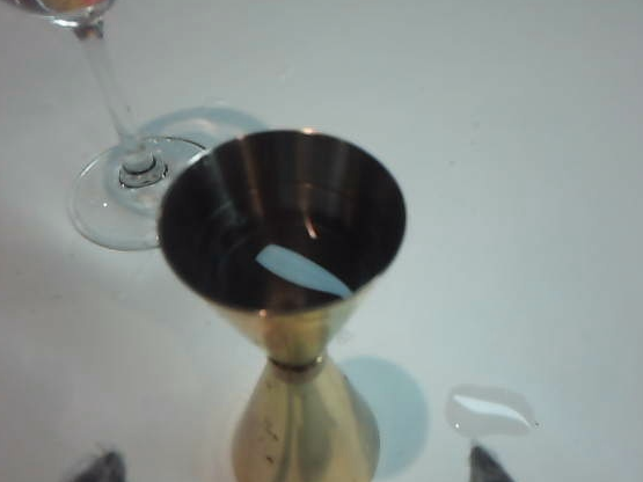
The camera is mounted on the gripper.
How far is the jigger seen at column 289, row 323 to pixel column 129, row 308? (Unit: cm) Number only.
16.0
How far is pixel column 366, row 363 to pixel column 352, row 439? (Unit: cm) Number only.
4.1
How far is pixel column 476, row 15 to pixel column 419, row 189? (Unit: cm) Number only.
17.4
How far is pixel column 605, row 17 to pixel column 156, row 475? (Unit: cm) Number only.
38.9
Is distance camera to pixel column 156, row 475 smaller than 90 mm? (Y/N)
N.
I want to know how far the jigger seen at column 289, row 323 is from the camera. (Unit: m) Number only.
0.084
